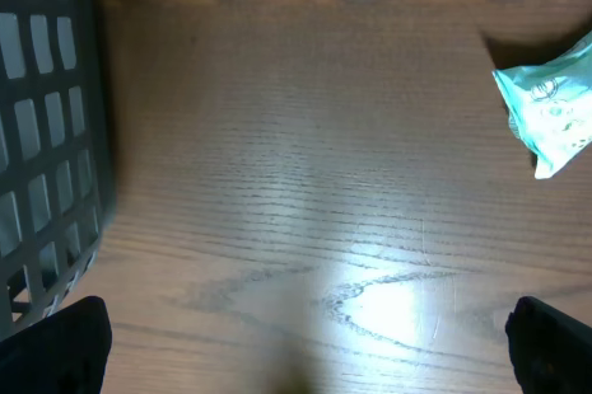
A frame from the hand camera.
1. side-to-side offset of the teal wipes packet at (569, 97) from fingertips
1: right 13.9 centimetres
2: left 13.9 centimetres
1
2. Quick one: in the hand's frame, is the teal wipes packet at (569, 97) up or down from the tool line, and how far (centimeters)?
Up 1.5 centimetres.
3. remaining fingertip advance to the teal wipes packet at (569, 97)?
1: 14.1 centimetres
2: 8.7 centimetres
3: 3.3 centimetres
4: 5.4 centimetres
1
